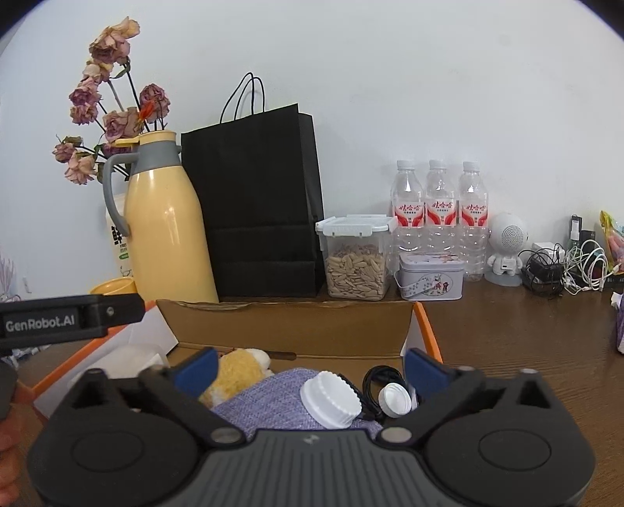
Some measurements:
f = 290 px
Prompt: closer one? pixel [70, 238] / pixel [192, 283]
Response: pixel [192, 283]

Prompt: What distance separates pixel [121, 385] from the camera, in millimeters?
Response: 74 millimeters

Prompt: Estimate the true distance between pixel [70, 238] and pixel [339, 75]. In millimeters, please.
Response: 1007 millimeters

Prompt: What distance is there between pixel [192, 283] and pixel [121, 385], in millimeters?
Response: 378 millimeters

